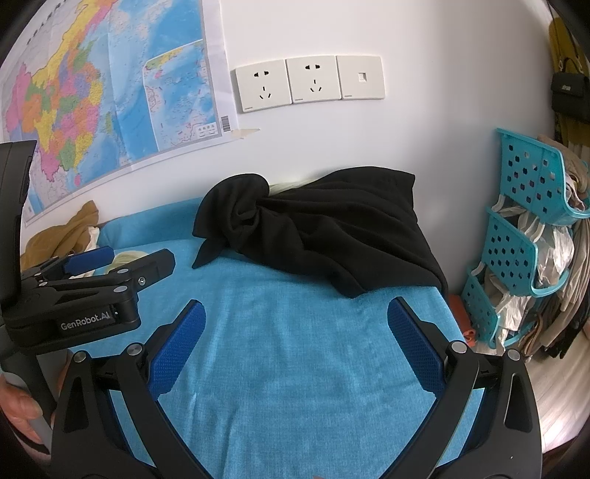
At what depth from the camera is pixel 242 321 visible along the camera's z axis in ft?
0.747

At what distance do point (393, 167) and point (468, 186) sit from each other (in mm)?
215

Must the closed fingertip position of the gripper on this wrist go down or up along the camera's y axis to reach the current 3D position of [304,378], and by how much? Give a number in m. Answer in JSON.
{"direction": "down", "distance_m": 0.084}

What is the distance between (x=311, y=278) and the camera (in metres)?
0.264

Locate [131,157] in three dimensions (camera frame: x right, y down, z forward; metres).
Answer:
(-0.338, -0.163, 0.357)

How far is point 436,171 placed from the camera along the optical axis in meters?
0.394

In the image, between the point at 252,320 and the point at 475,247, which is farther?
the point at 475,247

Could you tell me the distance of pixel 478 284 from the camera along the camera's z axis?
51.3 centimetres

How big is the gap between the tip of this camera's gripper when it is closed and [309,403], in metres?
0.098

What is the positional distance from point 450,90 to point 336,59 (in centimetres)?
23.7

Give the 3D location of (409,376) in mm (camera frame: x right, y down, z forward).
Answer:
(96, 116, 146)

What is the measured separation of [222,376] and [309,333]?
95mm

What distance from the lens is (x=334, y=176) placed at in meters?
0.384

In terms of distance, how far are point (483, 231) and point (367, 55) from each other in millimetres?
536

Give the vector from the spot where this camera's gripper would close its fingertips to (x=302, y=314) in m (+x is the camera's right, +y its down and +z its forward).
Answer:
(0.006, 0.043, 0.096)

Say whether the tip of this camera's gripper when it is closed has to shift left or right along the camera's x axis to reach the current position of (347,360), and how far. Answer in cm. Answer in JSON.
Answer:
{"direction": "right", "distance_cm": 4.4}

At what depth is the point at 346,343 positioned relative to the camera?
0.614 feet

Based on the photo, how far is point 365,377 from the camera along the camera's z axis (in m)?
0.156

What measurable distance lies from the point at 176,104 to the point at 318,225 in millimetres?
333

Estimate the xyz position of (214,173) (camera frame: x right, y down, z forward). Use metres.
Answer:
(-0.153, -0.121, 0.399)

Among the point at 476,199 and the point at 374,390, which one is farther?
the point at 476,199

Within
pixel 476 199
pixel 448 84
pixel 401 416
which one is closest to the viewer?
pixel 401 416

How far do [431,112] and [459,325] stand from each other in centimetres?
59.0

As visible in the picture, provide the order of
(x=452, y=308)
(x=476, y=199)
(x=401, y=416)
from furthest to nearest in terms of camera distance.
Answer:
(x=452, y=308)
(x=476, y=199)
(x=401, y=416)

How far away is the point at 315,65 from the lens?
29.3 cm

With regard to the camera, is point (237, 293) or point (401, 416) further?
point (237, 293)

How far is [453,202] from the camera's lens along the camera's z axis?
0.430 m
